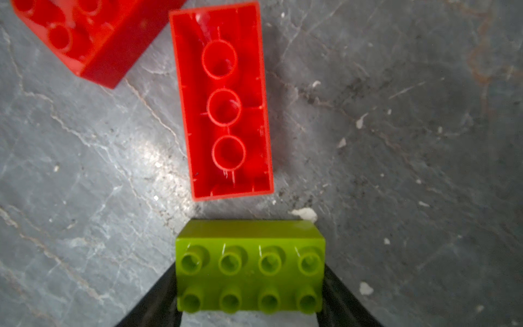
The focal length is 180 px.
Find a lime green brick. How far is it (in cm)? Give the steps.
Location: (249, 265)
Endpoints: (176, 266), (324, 267)
Span in the image = sqrt((324 - 176)**2 + (267 - 266)**2) = 148 px
Actual span ~ 6.1 cm
Depth = focal length * actual span / span in the image = 180 * 6.1 / 148 = 7.4 cm
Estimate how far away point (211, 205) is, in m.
0.095
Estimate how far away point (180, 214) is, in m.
0.095
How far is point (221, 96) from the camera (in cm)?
7.0
